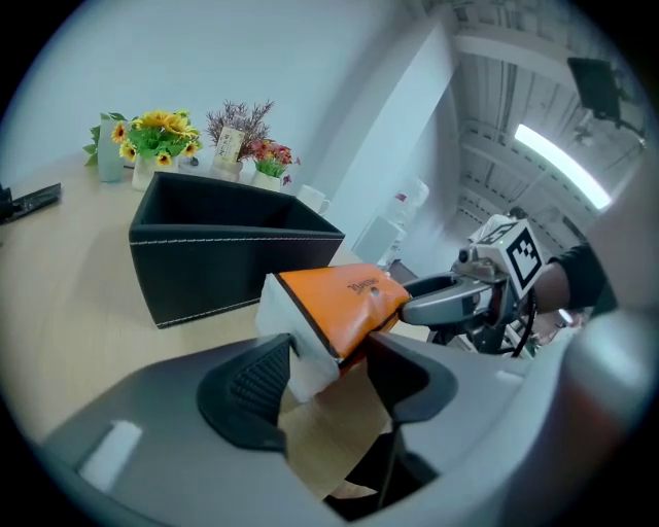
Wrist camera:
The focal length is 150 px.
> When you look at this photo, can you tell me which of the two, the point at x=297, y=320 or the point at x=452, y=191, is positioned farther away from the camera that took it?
point at x=452, y=191
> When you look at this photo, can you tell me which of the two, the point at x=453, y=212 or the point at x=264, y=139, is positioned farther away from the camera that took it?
point at x=453, y=212
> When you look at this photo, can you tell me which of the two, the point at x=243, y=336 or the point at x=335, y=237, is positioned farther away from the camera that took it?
point at x=335, y=237
